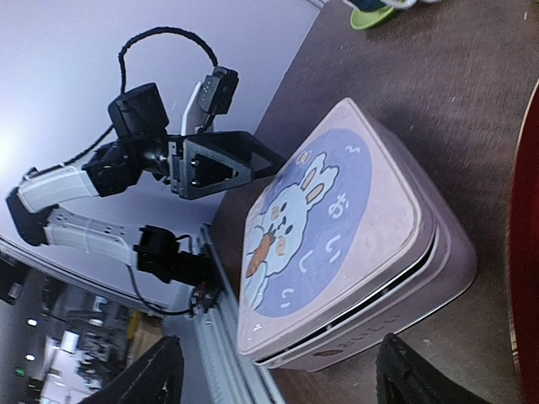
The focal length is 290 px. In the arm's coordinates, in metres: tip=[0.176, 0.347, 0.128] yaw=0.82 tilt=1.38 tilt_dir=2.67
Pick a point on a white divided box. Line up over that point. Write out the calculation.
White divided box: pixel (356, 247)
Where the gripper would land: (436, 364)
Gap right in the picture: about 0.009 m, after correcting for the viewing angle (in raw pixels, the point is left of the landing spot)
Gap up in the picture: about 0.063 m
Picture right, in the arm's axes = (cos(yaw), sin(yaw)) = (cos(0.82), sin(0.82)) = (0.682, 0.731)
Picture up, in the arm's axes = (-sin(yaw), cos(yaw)) = (-0.731, 0.682)
Move = gap right * picture right + gap up * picture up = 0.009 * (0.682, 0.731) + 0.063 * (-0.731, 0.682) = (-0.040, 0.050) m
New position = tip + move = (0.176, 0.347) + (-0.040, 0.050) = (0.136, 0.397) m
Distance to move = sqrt((-0.040)^2 + 0.050^2) = 0.064 m
Lined up to begin with (within 0.02 m)? 0.064 >= 0.02, so no
